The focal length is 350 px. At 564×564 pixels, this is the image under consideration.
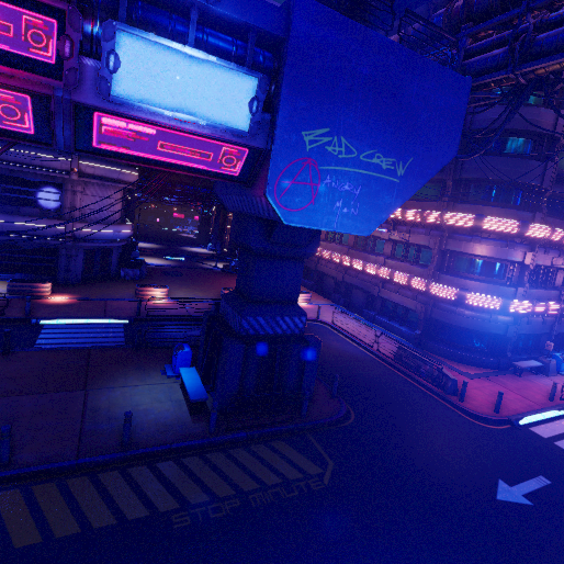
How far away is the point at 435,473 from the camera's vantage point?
1225 centimetres

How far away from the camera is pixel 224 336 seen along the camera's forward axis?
14.2m

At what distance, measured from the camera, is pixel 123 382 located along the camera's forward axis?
1473 cm

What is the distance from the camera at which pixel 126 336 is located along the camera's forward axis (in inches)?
773

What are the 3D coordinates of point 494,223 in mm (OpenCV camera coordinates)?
(12668, -3543, 20154)

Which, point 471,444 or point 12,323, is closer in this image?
point 471,444

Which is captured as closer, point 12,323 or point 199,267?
point 12,323

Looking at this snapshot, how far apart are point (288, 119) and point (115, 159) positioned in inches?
185

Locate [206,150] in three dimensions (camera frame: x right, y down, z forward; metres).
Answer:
(-2.05, -3.64, 9.51)

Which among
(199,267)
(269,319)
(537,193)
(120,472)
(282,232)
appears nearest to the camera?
(120,472)

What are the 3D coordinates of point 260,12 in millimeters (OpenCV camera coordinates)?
(-538, -6945, 8562)

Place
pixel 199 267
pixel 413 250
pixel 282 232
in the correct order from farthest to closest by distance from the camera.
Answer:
pixel 199 267, pixel 413 250, pixel 282 232

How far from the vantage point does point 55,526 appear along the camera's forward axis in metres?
8.74

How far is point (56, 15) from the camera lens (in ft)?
22.3

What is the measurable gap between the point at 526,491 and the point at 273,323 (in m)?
10.3

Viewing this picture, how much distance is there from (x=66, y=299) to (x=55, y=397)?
40.3 ft

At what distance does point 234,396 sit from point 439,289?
1591 centimetres

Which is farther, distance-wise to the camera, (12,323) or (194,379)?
(12,323)

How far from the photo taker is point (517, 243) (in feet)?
68.7

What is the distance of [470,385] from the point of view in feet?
63.4

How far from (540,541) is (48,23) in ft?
57.3

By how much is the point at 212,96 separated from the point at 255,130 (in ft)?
4.39

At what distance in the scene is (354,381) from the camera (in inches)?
719
